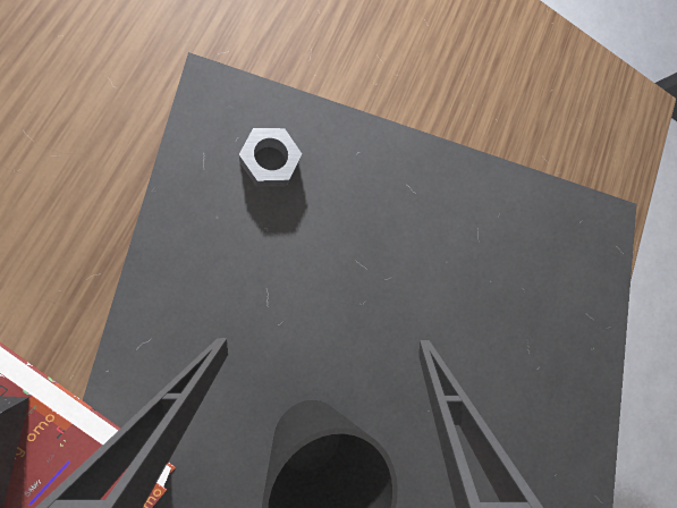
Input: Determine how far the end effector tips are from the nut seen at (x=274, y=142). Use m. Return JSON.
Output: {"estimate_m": 0.205}
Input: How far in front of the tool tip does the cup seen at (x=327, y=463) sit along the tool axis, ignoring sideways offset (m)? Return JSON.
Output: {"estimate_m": 0.122}
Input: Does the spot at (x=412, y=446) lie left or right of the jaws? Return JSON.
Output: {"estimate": "right"}
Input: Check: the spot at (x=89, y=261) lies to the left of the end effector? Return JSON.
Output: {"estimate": true}
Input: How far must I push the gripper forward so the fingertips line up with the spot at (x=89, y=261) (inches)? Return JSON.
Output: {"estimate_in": 5.5}
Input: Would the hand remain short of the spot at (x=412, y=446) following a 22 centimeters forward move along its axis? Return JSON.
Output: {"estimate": false}
